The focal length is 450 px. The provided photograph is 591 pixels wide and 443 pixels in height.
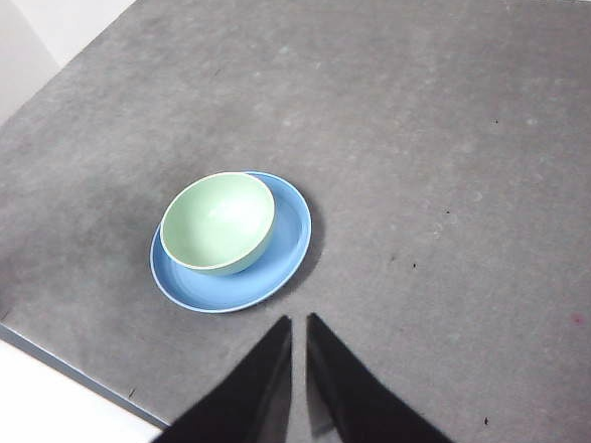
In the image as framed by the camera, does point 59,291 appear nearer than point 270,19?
Yes

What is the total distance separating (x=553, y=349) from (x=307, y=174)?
341 mm

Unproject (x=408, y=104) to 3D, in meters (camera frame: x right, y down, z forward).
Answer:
(0.159, -0.166, 0.642)

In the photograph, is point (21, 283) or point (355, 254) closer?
point (355, 254)

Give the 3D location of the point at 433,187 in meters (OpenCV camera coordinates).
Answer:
(0.167, -0.041, 0.551)

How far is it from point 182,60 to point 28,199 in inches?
13.75

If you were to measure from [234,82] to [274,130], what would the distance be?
0.482ft

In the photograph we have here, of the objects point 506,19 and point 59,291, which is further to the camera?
point 506,19

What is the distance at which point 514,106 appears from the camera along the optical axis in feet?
1.966

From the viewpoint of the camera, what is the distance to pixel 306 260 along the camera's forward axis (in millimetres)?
529

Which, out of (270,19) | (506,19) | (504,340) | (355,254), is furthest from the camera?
(270,19)

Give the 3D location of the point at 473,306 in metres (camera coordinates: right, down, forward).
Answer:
(0.179, 0.086, 0.458)

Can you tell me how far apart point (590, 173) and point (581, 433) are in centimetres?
28.8

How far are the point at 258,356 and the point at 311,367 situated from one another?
14 millimetres

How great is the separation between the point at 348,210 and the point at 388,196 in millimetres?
51

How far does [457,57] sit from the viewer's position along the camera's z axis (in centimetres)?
67.6

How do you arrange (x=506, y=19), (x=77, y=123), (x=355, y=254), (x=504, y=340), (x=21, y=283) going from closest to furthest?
(x=504, y=340) < (x=355, y=254) < (x=21, y=283) < (x=506, y=19) < (x=77, y=123)

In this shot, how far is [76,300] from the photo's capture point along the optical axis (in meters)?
0.566

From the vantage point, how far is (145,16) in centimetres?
93.7

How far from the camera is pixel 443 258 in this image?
0.495 metres

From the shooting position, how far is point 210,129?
0.698 m

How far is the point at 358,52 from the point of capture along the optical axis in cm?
73.1

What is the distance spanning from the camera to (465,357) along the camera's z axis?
43.2 centimetres
